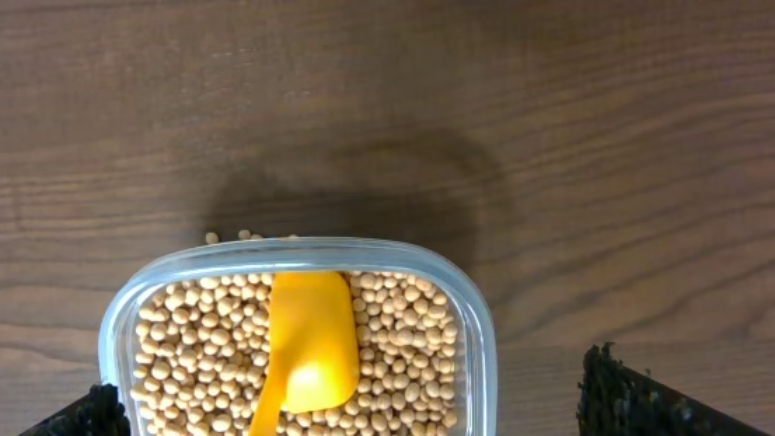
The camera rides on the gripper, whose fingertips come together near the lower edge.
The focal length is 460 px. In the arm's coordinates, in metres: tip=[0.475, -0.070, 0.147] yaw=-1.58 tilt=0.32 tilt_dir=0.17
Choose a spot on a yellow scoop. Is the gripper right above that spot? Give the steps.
Yellow scoop: pixel (314, 351)
Going straight down, the gripper lands at: (351, 303)
Error right in the picture ≈ -0.014 m
Error up in the picture ≈ -0.016 m
Picture right, in the arm's axes = (cos(yaw), sin(yaw)) = (cos(-1.58), sin(-1.58)) = (-0.009, -1.000)
Picture up, in the arm's axes = (-sin(yaw), cos(yaw)) = (1.000, -0.009)
Move = error right · picture right + error up · picture up = -0.014 · (-0.009, -1.000) + (-0.016) · (1.000, -0.009) = (-0.016, 0.014) m
New position = tip + move = (0.475, -0.070) + (-0.016, 0.014) = (0.459, -0.056) m
Length of the move = √((-0.016)² + 0.014²) = 0.021 m
Lined up (within 0.02 m)? 0.021 ≥ 0.02, so no
